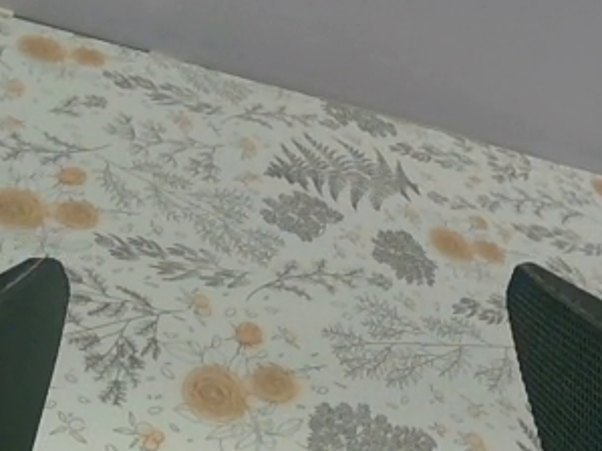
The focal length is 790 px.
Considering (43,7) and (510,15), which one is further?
(510,15)

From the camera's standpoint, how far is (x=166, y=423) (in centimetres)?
44.5

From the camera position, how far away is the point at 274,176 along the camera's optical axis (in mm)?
656

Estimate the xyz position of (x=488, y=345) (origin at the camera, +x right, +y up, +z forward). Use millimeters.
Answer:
(141, -89, 602)

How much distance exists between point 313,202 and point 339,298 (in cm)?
10.4

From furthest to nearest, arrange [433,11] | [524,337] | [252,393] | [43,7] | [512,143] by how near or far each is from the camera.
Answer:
[512,143] > [433,11] > [43,7] > [252,393] > [524,337]

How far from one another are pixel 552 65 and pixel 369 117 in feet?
0.698

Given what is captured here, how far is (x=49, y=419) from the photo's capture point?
419 millimetres

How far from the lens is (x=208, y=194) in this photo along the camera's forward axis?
606mm

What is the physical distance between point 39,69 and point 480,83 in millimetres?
451

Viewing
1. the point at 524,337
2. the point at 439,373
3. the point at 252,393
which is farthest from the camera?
the point at 439,373

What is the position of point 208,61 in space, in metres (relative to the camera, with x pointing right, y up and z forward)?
(-0.092, 0.163, 0.773)

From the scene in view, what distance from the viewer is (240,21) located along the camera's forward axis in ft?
2.456

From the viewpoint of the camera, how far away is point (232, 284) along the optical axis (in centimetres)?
54.5

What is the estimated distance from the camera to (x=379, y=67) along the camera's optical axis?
2.637 feet

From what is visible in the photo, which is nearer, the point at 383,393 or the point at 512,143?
the point at 383,393

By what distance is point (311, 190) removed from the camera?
0.661 metres

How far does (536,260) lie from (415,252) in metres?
0.134

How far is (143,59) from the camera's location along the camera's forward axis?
2.328ft

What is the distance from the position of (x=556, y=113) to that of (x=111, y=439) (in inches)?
25.25

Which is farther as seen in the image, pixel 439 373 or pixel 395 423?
pixel 439 373

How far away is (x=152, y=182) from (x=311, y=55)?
0.871ft

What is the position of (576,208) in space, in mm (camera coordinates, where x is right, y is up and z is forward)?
(285, 18, 821)
